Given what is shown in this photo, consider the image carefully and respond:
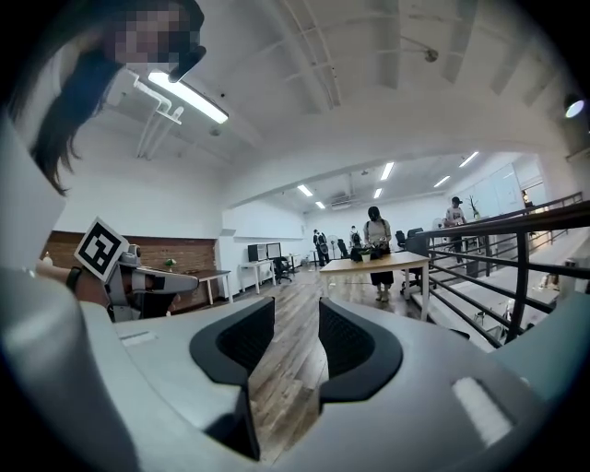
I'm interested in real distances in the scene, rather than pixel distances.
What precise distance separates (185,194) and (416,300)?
4.121 meters

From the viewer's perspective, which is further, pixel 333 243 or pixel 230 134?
pixel 333 243

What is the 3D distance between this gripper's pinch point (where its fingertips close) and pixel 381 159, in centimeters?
224.0

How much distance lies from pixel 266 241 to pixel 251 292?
1.699 meters

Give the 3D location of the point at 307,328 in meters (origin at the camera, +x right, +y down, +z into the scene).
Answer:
(0.140, 1.225, 1.473)

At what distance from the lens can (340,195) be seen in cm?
533.4

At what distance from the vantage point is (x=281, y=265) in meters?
3.859

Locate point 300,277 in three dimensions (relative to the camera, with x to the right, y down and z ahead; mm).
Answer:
(131, 1552, 4284)

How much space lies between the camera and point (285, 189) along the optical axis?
2.439m

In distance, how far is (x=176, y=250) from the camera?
2.027 m

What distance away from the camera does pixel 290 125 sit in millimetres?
2280

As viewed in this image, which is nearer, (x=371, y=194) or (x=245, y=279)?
(x=245, y=279)

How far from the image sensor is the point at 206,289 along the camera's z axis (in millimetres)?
2415

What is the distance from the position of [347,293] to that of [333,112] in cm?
328.9

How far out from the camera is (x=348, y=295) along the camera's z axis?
226.8cm

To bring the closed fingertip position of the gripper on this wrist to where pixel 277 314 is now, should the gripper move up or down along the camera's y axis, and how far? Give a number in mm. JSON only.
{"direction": "down", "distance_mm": 1289}

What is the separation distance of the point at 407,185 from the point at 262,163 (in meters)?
5.438

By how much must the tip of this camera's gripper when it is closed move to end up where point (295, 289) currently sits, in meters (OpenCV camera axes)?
(-0.005, 1.400, 3.057)

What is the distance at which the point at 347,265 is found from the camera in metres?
1.528

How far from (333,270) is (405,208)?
5163 millimetres

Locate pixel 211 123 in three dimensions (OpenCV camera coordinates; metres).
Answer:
(-1.369, -1.713, 1.710)

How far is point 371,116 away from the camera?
1690mm

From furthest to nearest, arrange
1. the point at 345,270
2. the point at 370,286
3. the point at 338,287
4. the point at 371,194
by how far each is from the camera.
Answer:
1. the point at 371,194
2. the point at 338,287
3. the point at 370,286
4. the point at 345,270

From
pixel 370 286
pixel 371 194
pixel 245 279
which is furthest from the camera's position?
pixel 371 194

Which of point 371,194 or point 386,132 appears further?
point 371,194

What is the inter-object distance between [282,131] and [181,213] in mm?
2452

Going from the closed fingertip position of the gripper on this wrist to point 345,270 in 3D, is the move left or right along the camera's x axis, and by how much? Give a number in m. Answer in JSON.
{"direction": "right", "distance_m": 0.530}
